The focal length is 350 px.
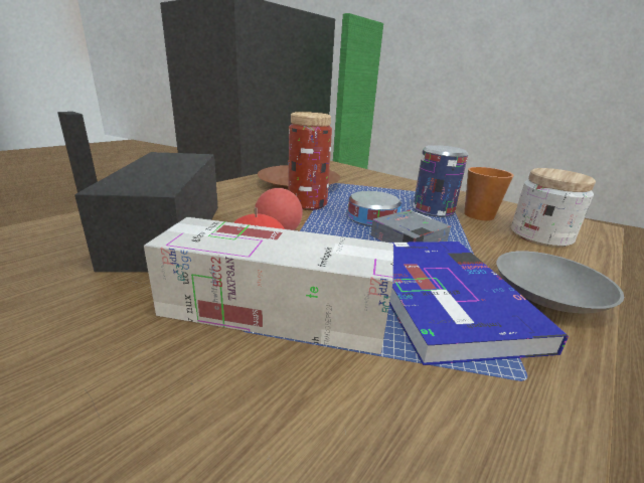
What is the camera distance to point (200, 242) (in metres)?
0.30

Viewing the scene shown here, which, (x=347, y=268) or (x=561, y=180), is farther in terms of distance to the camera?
(x=561, y=180)

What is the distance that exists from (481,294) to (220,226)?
0.866ft

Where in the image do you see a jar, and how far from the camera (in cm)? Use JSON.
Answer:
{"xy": [310, 158], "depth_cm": 55.8}

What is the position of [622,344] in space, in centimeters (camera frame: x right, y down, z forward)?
(113.1, 38.8, 132.2)

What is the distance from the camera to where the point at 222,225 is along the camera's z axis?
0.34 metres

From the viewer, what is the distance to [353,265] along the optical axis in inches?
11.09

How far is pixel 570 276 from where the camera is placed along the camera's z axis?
417mm

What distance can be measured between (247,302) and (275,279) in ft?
0.12

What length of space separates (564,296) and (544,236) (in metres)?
0.15

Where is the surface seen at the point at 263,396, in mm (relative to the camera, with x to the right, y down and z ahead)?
(-42, 111, 251)

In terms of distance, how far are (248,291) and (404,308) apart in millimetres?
144

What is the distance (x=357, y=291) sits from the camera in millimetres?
273

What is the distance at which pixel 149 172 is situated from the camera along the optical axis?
1.426 ft

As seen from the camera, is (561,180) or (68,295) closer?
(68,295)

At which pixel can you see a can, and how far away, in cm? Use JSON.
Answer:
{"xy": [440, 180], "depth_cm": 57.7}

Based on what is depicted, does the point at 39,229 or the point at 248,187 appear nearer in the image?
the point at 39,229

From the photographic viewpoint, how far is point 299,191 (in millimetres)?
584

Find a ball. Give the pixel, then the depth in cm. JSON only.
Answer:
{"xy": [281, 207], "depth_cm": 45.9}

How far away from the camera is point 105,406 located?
0.777 feet

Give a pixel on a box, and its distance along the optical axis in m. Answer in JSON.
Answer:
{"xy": [274, 282], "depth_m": 0.284}
